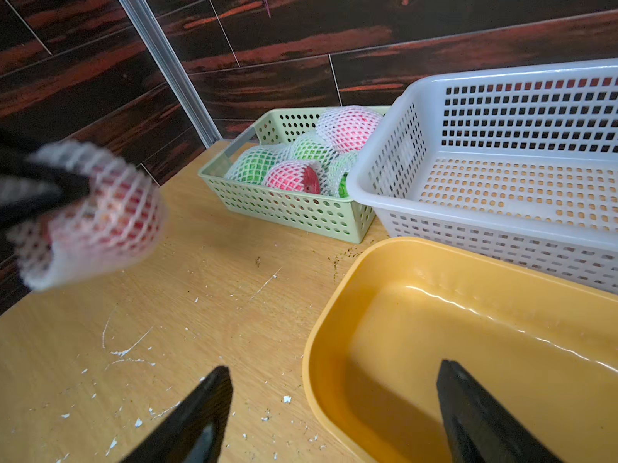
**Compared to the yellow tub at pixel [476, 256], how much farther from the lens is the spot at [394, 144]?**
0.114 metres

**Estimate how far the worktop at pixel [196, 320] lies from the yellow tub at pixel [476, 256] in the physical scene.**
0.333 metres

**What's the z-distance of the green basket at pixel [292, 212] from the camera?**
0.371 metres

